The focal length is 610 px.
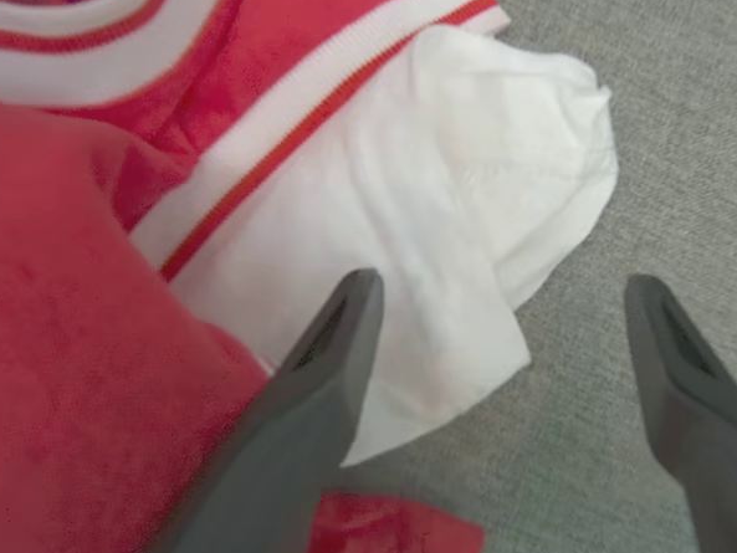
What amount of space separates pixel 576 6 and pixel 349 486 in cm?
11.2

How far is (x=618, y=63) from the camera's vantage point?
0.408ft

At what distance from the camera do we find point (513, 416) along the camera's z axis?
0.13 m

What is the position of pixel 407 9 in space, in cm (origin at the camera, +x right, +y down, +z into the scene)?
(0.8, -5.5, 12.2)

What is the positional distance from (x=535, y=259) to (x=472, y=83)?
37 mm

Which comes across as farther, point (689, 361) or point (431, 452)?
point (431, 452)

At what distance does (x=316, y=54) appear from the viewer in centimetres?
12.3

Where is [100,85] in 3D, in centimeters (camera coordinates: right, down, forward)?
(-5.0, -3.6, 12.3)

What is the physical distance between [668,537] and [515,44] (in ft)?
0.36

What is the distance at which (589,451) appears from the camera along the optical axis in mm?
126

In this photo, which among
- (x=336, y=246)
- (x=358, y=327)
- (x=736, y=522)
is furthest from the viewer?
(x=336, y=246)

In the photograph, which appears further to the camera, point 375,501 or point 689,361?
point 375,501

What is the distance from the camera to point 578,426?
126 millimetres

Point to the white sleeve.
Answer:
[455, 185]

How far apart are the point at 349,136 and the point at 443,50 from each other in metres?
0.03

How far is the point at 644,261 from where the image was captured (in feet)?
0.41

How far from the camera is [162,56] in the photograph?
123mm

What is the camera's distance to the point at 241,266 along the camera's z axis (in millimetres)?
125
